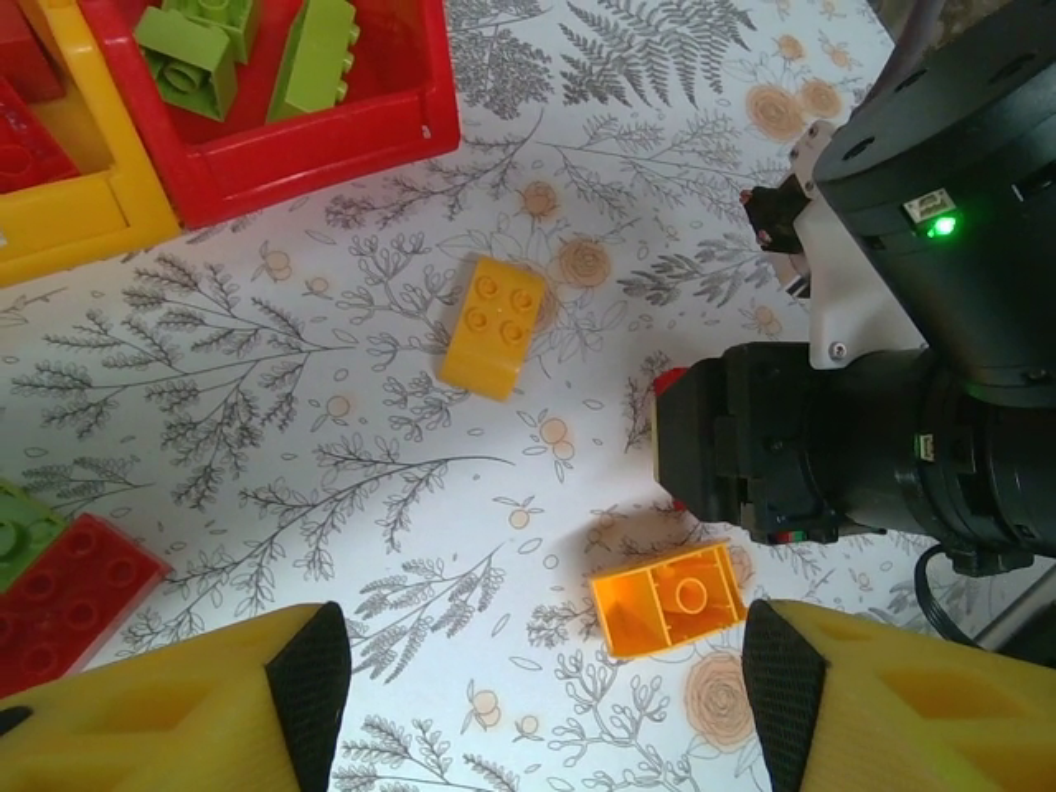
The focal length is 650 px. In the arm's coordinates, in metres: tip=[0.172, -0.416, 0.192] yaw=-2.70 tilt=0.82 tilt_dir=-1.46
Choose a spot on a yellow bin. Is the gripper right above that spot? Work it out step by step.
Yellow bin: at (104, 213)
Going straight down, the gripper lands at: (401, 615)
Error right in the picture ≈ -0.114 m
Error up in the picture ≈ 0.137 m
Picture right, in the arm's axes = (cos(yaw), sin(yaw)) = (cos(-2.70), sin(-2.70)) = (-0.904, -0.427)
Picture up, in the arm's axes = (-sin(yaw), cos(yaw)) = (0.427, -0.904)
Move = error right × picture right + error up × picture up = -0.114 × (-0.904, -0.427) + 0.137 × (0.427, -0.904) = (0.162, -0.075) m
Goal = tip + move = (0.172, -0.416) + (0.162, -0.075) = (0.334, -0.491) m
Length of the move = √(0.162² + (-0.075)²) = 0.179 m
Lined up (within 0.02 m)? 0.179 ≥ 0.02, so no
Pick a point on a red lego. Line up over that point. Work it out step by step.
Red lego: at (68, 603)
Going straight down, the gripper lands at: (401, 615)
Error right in the picture ≈ -0.109 m
Error up in the picture ≈ 0.006 m
Picture right, in the arm's axes = (cos(yaw), sin(yaw)) = (cos(-2.70), sin(-2.70)) = (-0.904, -0.427)
Picture up, in the arm's axes = (-sin(yaw), cos(yaw)) = (0.427, -0.904)
Move = error right × picture right + error up × picture up = -0.109 × (-0.904, -0.427) + 0.006 × (0.427, -0.904) = (0.101, 0.041) m
Goal = tip + move = (0.172, -0.416) + (0.101, 0.041) = (0.273, -0.375) m
Length of the move = √(0.101² + 0.041²) = 0.109 m
Lined up before the move (within 0.02 m)? 0.109 ≥ 0.02, so no
